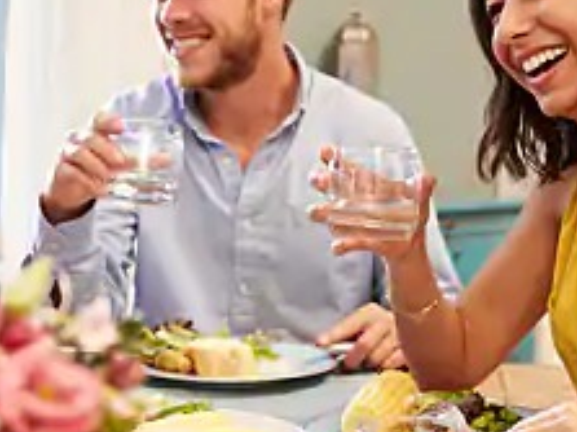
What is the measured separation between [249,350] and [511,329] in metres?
0.33

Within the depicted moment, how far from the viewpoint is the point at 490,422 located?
153cm

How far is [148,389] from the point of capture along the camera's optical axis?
1829 millimetres

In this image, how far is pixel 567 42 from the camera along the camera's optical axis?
5.59ft

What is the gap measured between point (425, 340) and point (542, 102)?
35cm

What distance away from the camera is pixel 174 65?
8.63 ft

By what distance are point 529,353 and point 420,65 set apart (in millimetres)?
867

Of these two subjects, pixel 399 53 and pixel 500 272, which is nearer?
pixel 500 272

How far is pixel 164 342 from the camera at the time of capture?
1.92 meters

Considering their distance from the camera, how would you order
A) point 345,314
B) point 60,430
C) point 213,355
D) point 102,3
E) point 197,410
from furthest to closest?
1. point 102,3
2. point 345,314
3. point 213,355
4. point 197,410
5. point 60,430

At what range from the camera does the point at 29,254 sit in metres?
2.26

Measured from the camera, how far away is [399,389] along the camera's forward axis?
155 centimetres

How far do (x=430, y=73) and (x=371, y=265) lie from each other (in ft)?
5.34

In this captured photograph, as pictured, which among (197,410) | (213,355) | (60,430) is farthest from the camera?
(213,355)

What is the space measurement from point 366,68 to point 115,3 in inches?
33.6

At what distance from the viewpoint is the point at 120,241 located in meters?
2.51

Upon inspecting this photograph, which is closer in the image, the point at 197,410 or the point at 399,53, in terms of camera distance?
the point at 197,410

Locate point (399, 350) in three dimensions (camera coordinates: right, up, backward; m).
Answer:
(0.14, -0.17, -2.04)

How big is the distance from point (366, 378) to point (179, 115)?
0.79 metres

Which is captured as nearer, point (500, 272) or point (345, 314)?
point (500, 272)

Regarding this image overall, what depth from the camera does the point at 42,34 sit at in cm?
299

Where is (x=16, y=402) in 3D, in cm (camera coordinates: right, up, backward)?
(-11, -8, -65)

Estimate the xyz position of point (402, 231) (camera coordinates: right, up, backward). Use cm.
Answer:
(13, -2, -178)
